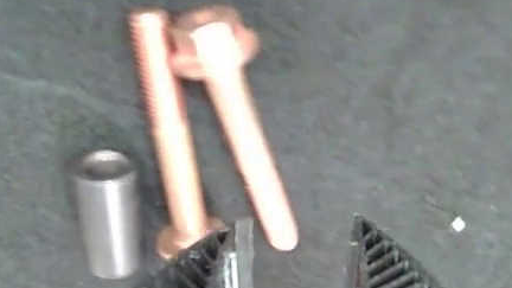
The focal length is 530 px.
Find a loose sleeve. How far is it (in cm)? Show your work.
Pixel: (109, 215)
Edge pixels: (79, 219), (138, 209)
Size in pixels = √((138 - 79)² + (219 - 209)²) = 60 px
Actual size ≈ 1.8 cm
Distance = focal length × actual size / size in pixels = 530 × 1.8 / 60 = 15.9 cm
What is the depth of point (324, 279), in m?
0.174
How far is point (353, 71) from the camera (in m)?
0.135
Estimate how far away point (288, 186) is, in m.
0.154
